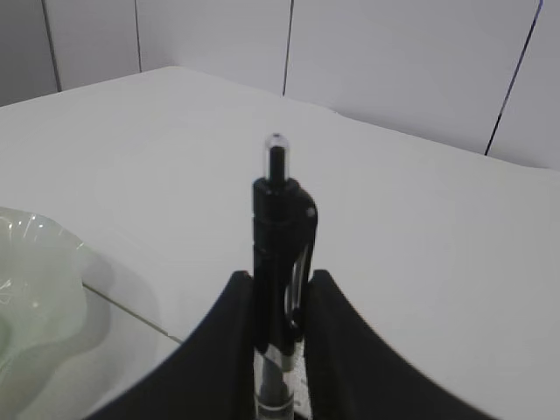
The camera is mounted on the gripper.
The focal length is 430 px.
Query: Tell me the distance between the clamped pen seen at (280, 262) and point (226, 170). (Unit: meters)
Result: About 0.49 meters
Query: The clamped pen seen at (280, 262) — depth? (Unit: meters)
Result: About 0.11 meters
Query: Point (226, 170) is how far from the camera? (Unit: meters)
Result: About 0.58 meters
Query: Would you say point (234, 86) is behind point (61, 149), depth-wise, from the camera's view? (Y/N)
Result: Y
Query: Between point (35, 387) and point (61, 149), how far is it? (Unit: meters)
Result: About 0.38 meters
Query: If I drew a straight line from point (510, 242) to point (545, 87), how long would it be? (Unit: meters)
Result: About 0.28 meters
